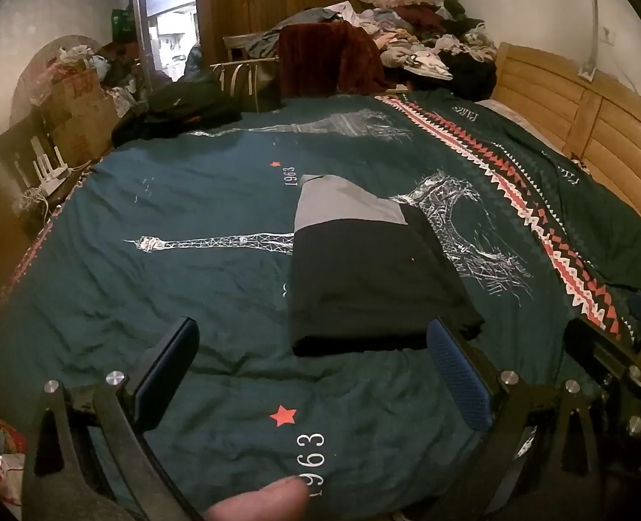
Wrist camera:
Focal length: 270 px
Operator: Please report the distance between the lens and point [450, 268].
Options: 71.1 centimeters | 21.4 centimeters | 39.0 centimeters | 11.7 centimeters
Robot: 39.0 centimeters
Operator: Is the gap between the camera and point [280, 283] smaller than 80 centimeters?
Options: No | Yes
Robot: Yes
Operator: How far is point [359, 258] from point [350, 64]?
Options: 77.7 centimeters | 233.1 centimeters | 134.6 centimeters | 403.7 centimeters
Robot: 134.6 centimeters
